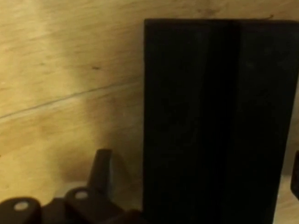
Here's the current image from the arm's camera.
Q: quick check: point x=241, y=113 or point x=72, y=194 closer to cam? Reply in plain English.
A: It's point x=72, y=194.
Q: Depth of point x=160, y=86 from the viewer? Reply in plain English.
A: The camera is 14.0 cm from point x=160, y=86.
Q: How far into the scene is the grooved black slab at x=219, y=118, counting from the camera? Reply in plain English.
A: It's roughly 14.7 cm from the lens.
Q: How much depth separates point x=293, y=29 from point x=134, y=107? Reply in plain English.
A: 2.7 cm.
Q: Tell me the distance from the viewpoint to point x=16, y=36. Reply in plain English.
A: The camera is 14.6 cm from point x=16, y=36.
